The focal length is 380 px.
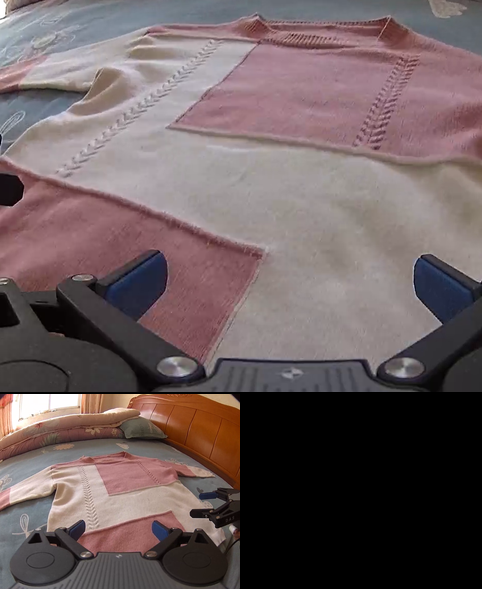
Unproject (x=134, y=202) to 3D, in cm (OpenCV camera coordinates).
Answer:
(-7.5, 0.5, 26.7)

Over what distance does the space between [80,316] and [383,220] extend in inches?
7.46

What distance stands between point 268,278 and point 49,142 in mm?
269

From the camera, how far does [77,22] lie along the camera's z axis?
2.332ft

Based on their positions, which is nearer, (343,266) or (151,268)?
(151,268)

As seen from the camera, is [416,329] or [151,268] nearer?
[151,268]

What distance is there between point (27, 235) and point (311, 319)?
0.213 meters

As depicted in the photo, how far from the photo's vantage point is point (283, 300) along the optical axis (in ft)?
0.651

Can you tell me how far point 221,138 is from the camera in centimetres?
31.3

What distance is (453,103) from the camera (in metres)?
0.273

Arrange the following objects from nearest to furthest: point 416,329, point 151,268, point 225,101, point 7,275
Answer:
1. point 151,268
2. point 416,329
3. point 7,275
4. point 225,101

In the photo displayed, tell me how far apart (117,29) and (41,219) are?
456mm

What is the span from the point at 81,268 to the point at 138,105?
8.13 inches

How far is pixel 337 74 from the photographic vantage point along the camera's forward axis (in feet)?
1.210

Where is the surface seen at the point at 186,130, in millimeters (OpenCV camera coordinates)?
(-48, -57, 331)

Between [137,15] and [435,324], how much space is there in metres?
0.697

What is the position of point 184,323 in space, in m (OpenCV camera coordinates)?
(-0.031, 0.068, 0.195)

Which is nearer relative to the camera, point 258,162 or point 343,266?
point 343,266

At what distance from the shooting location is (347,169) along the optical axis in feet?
0.852

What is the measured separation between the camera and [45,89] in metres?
0.466

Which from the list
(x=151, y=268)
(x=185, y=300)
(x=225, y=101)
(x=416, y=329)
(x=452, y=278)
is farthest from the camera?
(x=225, y=101)

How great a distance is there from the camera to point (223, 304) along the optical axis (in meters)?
0.202

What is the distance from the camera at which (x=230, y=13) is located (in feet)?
1.892
